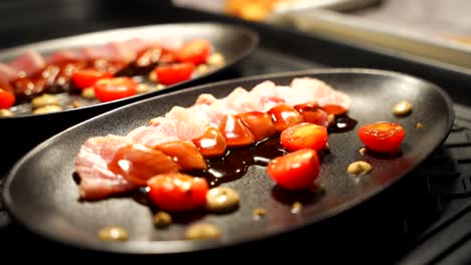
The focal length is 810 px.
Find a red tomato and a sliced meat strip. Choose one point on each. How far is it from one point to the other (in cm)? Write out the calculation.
Red tomato: pixel (177, 192), depth ~ 40.3 cm
Sliced meat strip: pixel (100, 169), depth ~ 43.1 cm
Difference across the image ~ 4.5 cm
Depth difference = 43.1 - 40.3 = 2.8 cm
Distance = sqrt(difference across the image**2 + depth difference**2) = sqrt(4.5**2 + 2.8**2) = 5.3 cm
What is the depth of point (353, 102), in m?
0.53
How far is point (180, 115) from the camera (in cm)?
47.6
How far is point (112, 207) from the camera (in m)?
0.41
